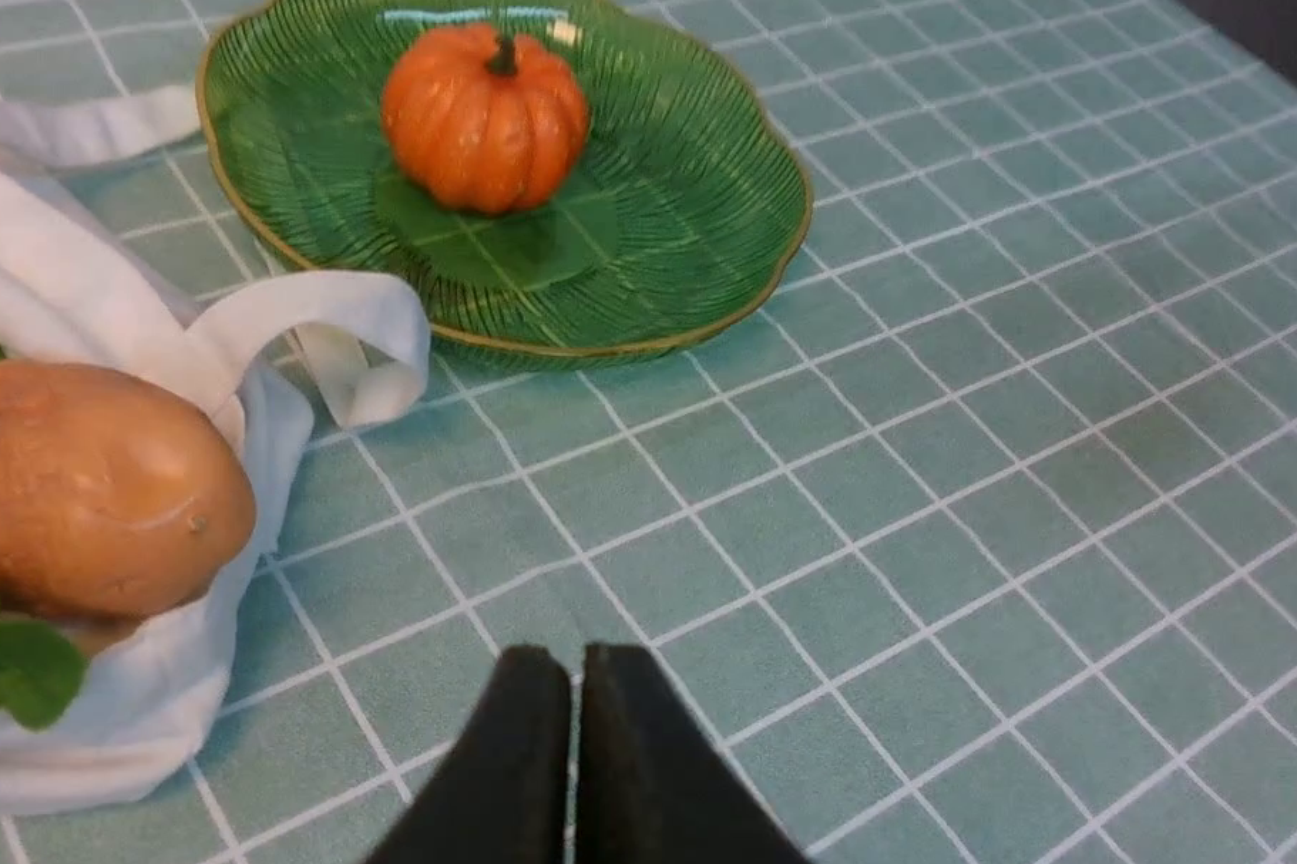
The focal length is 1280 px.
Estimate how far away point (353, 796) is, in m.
0.359
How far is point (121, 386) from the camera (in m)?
0.304
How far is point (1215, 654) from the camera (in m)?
0.467
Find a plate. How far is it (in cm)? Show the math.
Pixel: (601, 278)
Endpoints: (226, 27), (770, 291)
Span in the image = sqrt((770 - 226)**2 + (291 - 27)**2) = 605 px
Actual span ~ 24.1 cm
Depth = focal length * actual span / span in the image = 1280 * 24.1 / 605 = 51.0 cm
